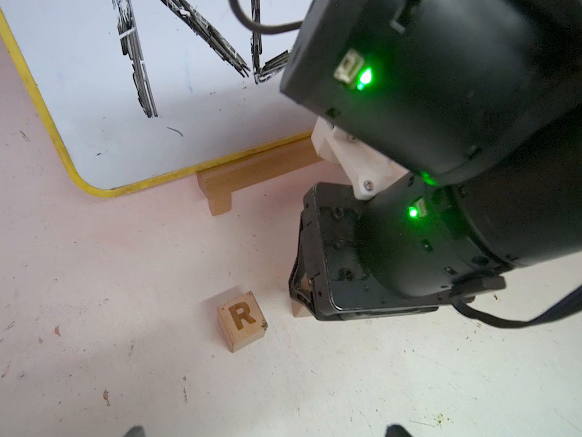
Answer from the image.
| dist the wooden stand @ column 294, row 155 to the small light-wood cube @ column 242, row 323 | 14.1 centimeters |
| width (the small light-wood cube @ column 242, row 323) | 3.1 centimeters |
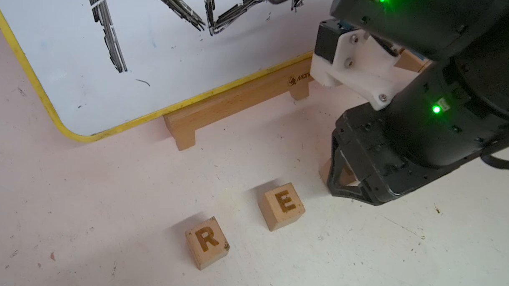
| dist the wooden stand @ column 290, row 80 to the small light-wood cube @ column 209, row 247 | 17.6 centimeters |
